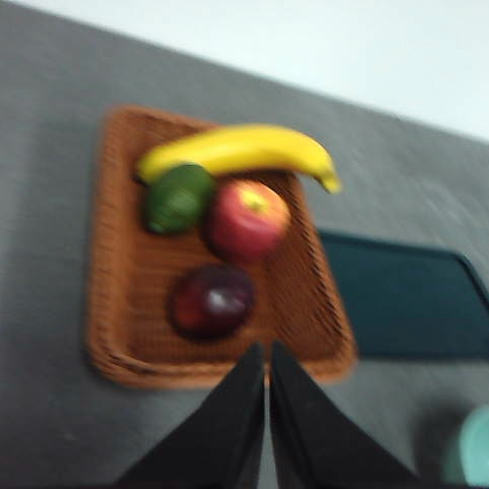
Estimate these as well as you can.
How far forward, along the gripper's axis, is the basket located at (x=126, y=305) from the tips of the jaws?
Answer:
21.4 cm
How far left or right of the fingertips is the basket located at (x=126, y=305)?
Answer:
11.0 cm left
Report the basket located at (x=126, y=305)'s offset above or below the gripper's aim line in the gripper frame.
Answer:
9.8 cm down
